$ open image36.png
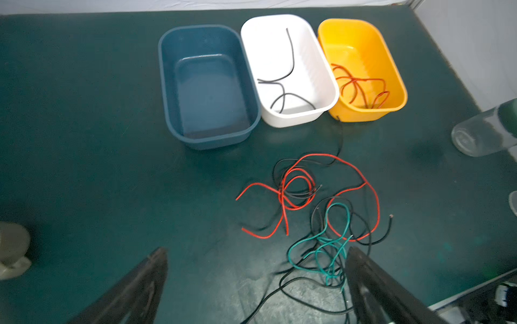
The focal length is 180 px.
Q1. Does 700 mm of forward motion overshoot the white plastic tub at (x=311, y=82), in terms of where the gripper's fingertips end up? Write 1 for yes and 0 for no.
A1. 1

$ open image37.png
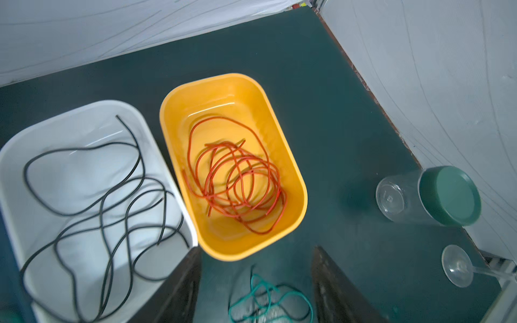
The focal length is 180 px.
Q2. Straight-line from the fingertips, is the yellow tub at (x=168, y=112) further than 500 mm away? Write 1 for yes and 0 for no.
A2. 0

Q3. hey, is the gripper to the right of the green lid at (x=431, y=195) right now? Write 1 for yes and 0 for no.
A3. 0

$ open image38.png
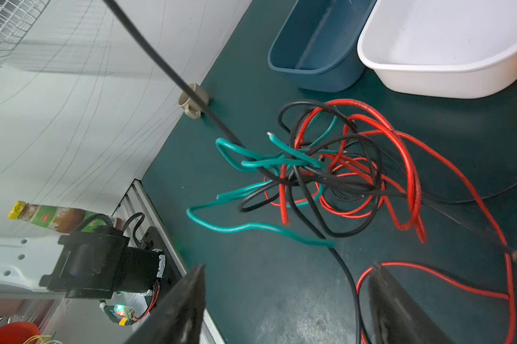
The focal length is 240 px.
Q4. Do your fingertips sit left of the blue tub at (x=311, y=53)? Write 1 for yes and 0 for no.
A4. 1

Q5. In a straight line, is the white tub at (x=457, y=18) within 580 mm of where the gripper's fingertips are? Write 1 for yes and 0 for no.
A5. 1

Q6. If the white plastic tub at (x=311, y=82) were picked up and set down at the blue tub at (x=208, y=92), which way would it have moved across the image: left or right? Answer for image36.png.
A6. left

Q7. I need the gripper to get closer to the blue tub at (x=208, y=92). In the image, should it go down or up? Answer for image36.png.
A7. up

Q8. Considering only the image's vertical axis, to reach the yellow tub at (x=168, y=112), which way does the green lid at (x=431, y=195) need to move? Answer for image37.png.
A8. up

